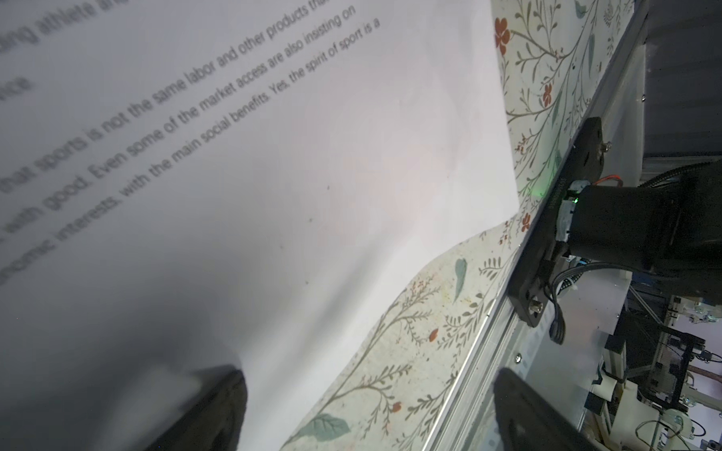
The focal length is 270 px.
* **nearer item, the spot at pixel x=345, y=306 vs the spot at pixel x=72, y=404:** spot at pixel x=72, y=404
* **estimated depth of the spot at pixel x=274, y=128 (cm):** 9.1
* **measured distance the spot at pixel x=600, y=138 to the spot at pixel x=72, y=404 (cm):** 40.4
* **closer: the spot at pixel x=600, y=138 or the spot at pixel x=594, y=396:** spot at pixel x=600, y=138
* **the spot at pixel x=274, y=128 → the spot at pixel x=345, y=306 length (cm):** 7.4
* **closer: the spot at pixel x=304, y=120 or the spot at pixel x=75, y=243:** spot at pixel x=75, y=243
